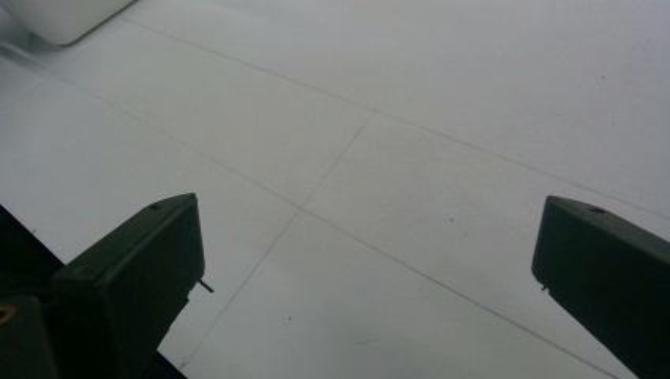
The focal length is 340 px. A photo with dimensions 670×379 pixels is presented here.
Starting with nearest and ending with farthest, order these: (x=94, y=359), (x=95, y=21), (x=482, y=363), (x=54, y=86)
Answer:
(x=94, y=359)
(x=482, y=363)
(x=54, y=86)
(x=95, y=21)

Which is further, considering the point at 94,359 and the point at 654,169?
the point at 654,169

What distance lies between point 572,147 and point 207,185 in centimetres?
23.9

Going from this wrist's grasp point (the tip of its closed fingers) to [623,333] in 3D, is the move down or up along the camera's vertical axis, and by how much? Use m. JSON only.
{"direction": "down", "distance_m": 0.023}

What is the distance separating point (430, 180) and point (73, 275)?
191 mm

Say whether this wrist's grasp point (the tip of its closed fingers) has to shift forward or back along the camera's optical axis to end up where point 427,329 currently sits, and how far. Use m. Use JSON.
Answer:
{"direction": "forward", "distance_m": 0.059}

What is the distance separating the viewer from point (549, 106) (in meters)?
0.233

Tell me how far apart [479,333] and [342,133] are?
0.495 ft

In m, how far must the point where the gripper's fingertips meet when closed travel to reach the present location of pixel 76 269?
0.076

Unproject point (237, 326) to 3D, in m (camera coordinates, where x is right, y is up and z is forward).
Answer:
(-0.052, -0.074, 0.186)

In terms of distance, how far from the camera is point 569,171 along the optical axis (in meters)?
0.205

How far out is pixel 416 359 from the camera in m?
0.166

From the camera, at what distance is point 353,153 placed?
23.5cm

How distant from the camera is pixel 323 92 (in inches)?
10.62

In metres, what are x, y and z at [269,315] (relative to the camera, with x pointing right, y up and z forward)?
(-0.035, -0.069, 0.186)

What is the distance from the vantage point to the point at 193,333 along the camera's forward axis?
0.187m

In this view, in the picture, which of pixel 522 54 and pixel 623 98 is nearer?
pixel 623 98

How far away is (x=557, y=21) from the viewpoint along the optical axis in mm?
276

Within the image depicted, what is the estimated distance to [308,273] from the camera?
0.196m

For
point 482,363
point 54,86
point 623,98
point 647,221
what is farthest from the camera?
point 54,86

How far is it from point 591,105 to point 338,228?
189 mm

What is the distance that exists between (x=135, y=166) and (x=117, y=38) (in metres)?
0.182

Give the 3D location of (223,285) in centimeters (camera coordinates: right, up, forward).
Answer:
(-6.4, -5.6, 19.9)

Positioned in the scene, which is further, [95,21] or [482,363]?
[95,21]

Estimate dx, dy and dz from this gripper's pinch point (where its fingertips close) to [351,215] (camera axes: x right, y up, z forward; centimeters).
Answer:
(0.2, -1.0, 9.9)

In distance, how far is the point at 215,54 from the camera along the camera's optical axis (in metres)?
0.314
